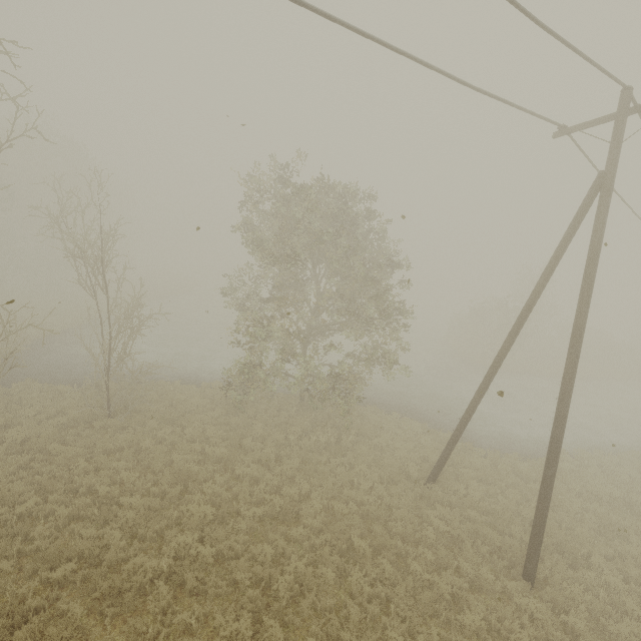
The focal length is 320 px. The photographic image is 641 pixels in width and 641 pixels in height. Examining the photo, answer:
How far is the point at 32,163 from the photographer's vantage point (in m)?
34.5

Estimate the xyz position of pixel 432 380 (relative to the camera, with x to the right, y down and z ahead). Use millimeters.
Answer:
(8640, 4611, 24797)

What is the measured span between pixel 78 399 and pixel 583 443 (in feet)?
84.8

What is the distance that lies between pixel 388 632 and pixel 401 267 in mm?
11130

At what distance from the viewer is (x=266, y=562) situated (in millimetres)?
8141

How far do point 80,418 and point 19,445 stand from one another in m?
2.15

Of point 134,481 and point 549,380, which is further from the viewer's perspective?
point 549,380

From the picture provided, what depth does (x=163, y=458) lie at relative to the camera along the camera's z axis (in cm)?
1143

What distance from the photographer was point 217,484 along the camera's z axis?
1065cm

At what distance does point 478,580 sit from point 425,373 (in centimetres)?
1860

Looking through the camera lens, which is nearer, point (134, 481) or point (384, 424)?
point (134, 481)

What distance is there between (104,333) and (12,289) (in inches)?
745

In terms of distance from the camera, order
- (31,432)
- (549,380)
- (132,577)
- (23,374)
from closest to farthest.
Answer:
(132,577) < (31,432) < (23,374) < (549,380)

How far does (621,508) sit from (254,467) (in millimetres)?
13960

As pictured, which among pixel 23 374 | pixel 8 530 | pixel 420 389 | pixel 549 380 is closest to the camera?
pixel 8 530

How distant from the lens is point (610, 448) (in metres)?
17.5

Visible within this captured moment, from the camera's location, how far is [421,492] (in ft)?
37.9

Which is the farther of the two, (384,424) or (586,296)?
(384,424)

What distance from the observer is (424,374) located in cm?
2603

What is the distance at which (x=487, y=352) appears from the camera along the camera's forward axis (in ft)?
105

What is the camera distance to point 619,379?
33.0 metres

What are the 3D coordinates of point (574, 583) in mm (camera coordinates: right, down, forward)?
(6925, 7171, 8742)

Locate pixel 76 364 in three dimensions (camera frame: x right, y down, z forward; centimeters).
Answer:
(-1442, 258, 1895)
